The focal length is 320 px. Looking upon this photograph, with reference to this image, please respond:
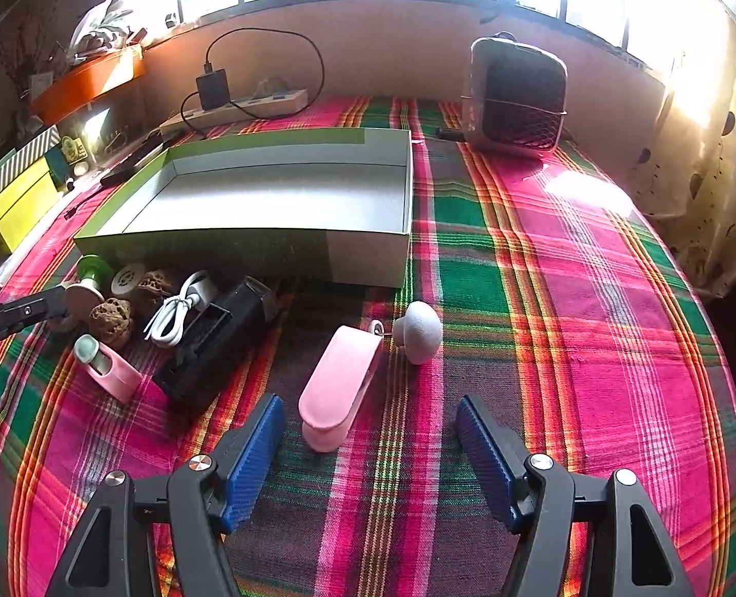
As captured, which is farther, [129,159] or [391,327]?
[129,159]

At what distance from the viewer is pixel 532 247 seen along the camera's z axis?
0.187 m

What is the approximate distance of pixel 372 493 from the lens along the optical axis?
0.322 ft

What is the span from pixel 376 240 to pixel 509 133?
0.239 metres

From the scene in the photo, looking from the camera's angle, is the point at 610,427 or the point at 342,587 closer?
the point at 342,587

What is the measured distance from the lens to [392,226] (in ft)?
0.647

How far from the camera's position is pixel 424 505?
0.094 metres

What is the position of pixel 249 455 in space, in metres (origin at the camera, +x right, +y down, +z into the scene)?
(-0.034, 0.045, 0.079)

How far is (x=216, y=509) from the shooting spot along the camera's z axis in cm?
5.7

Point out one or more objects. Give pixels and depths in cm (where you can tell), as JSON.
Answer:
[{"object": "mint cap", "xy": [87, 348]}, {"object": "pink clip", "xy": [342, 380], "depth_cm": 10.5}, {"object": "small heater", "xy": [516, 99], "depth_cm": 24.0}, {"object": "grey knob", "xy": [421, 332], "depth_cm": 11.9}, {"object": "empty green-and-white box", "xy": [247, 252], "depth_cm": 15.3}, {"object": "white cable", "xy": [175, 314]}]

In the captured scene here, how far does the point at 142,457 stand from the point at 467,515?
0.137 metres

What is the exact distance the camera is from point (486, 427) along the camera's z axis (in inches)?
3.45

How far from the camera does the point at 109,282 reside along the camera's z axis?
15.6cm

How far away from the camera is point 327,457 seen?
4.23 inches

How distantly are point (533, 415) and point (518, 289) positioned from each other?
0.244 ft

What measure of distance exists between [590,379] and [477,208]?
0.146 meters

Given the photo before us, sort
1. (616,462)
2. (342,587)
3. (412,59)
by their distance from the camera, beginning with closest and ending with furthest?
(342,587), (616,462), (412,59)

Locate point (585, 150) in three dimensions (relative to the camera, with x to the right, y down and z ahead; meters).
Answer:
(0.347, -0.245, 0.378)
